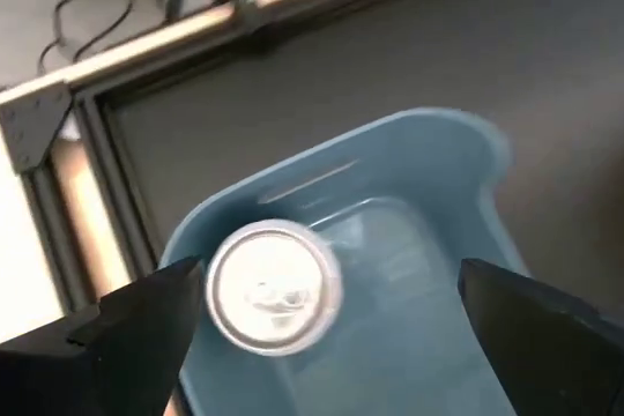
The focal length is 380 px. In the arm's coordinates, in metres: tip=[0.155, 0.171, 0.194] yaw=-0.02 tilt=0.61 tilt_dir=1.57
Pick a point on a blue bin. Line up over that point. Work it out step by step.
Blue bin: at (388, 188)
Where the gripper would land: (323, 290)
Gap right in the image ≈ 0.055 m
Gap up in the image ≈ 0.082 m
Image right, in the arm's axes = (cos(yaw), sin(yaw)) = (cos(-0.02), sin(-0.02)) = (1.000, -0.020)
Image up, in the arm's axes = (-sin(yaw), cos(yaw)) = (0.020, 1.000)
Move = gap right × image right + gap up × image up = 0.055 × (1.000, -0.020) + 0.082 × (0.020, 1.000) = (0.057, 0.081) m
New position = tip + move = (0.155, 0.171) + (0.057, 0.081) = (0.212, 0.252) m
Length of the move = √(0.057² + 0.081²) = 0.099 m
Lined up to begin with (within 0.02 m)? 0.099 ≥ 0.02, so no
